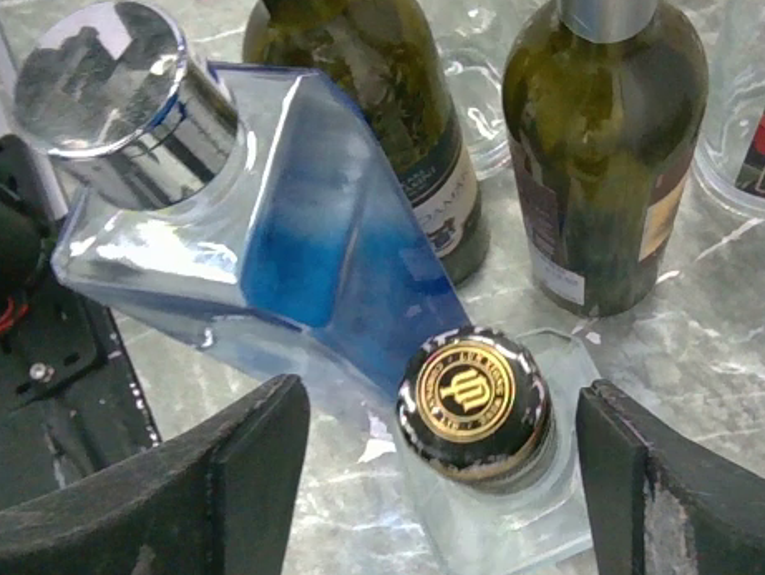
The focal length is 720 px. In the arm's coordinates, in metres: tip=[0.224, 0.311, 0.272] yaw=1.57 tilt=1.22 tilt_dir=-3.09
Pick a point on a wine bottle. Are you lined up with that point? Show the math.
Wine bottle: pixel (604, 70)
Spot straight below the gripper: (441, 394)
Gap right in the image ≈ 0.042 m
Gap up in the image ≈ 0.113 m
Image right, in the arm's axes = (cos(yaw), sin(yaw)) = (cos(1.57), sin(1.57)) = (0.001, 1.000)
Image up, in the arm's axes = (-sin(yaw), cos(yaw)) = (-1.000, 0.001)
Move = gap right × image right + gap up × image up = 0.042 × (0.001, 1.000) + 0.113 × (-1.000, 0.001) = (-0.113, 0.042) m
Target = tip + move = (0.224, 0.311) + (-0.113, 0.042) = (0.111, 0.353) m
Length of the move = √((-0.113)² + 0.042²) = 0.121 m
Lined up (within 0.02 m)? 0.121 ≥ 0.02, so no
